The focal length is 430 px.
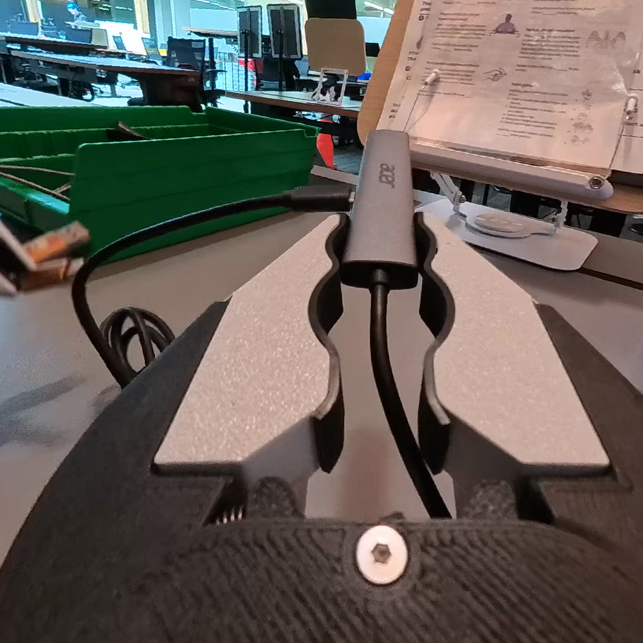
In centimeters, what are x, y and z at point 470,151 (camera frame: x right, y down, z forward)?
(15.1, -17.3, 39.7)

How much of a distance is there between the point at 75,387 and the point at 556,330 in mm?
254

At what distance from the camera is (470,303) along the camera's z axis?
0.090 meters

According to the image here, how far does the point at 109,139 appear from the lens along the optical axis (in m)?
0.528

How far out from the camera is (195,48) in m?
3.814

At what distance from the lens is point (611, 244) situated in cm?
49.9

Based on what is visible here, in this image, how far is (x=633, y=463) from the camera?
6.1 cm

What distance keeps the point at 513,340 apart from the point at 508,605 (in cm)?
4.5

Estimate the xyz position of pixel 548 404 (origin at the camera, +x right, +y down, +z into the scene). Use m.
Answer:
(0.038, 0.013, 0.070)

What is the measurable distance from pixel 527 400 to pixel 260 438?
0.044 meters

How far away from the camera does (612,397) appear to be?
69mm

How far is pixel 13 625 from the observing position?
58 mm

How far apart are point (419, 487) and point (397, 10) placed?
532 mm

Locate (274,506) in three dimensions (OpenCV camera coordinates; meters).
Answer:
(-0.005, 0.024, 0.063)

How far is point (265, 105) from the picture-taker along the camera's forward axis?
2217 millimetres

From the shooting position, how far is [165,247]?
42.8 cm
